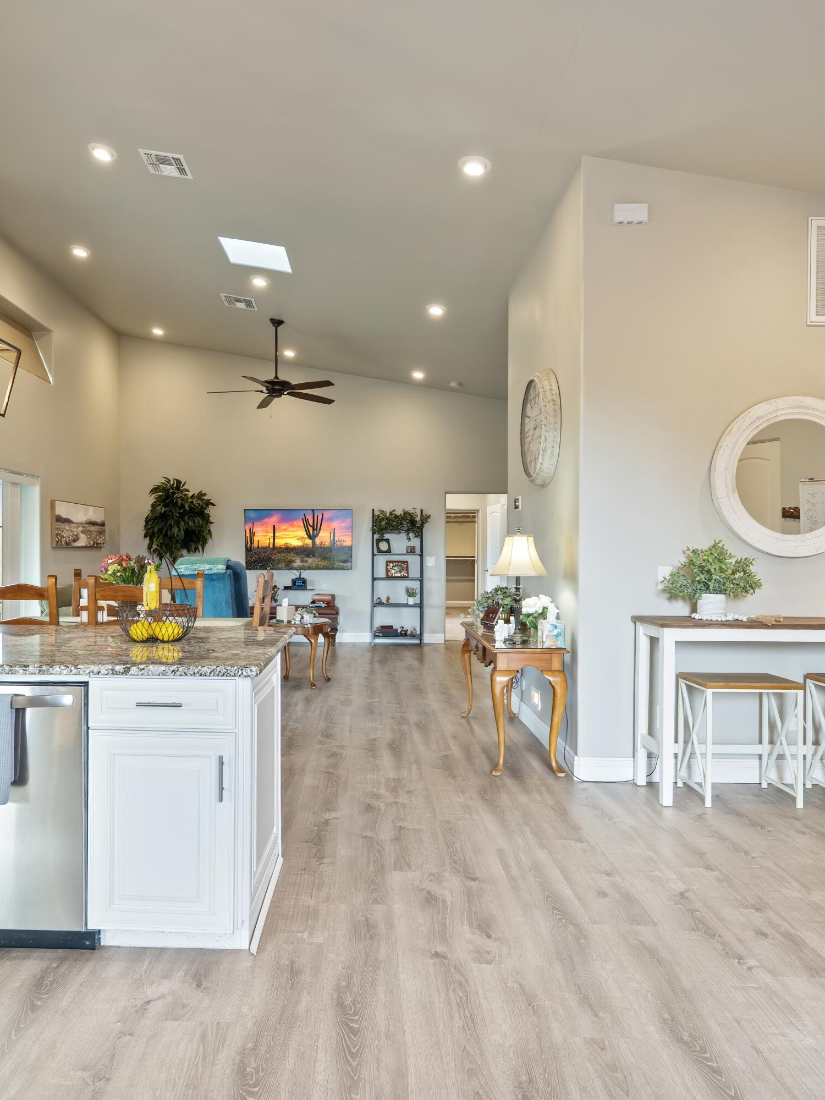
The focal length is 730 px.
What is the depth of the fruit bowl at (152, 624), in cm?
284.1
